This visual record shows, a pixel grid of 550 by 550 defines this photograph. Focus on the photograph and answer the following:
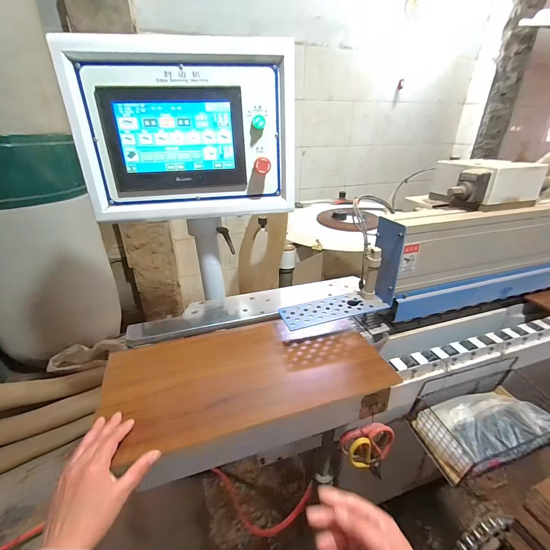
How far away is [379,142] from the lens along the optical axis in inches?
97.23

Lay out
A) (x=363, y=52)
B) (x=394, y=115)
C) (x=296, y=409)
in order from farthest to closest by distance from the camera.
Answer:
(x=394, y=115)
(x=363, y=52)
(x=296, y=409)

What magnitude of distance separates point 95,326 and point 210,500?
3.851 ft

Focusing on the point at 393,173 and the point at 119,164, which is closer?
the point at 119,164

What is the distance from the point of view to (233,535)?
107.0 centimetres

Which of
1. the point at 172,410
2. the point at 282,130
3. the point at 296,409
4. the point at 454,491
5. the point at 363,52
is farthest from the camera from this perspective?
the point at 363,52

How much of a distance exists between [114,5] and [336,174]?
5.669 ft

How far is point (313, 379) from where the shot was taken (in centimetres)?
56.8

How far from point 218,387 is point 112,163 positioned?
50.0 cm

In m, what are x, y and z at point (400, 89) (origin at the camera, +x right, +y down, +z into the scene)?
(1.010, -1.491, 2.325)

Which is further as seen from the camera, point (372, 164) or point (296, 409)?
point (372, 164)

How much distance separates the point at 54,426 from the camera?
5.031 feet

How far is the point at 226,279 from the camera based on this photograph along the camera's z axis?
2468 millimetres

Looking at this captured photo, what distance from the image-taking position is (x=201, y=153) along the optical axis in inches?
24.14

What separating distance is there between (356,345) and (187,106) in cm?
59.6

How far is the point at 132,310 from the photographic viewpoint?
227.3cm

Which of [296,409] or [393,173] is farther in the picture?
[393,173]

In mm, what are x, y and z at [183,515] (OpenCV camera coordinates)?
(-343, 906, 1088)

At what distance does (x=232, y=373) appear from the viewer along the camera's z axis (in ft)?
1.866

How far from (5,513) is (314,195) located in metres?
2.529

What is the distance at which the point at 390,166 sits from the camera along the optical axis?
2.569m

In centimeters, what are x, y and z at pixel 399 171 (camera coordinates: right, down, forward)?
(111.8, -92.5, 259.3)

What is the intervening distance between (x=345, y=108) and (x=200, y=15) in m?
1.136
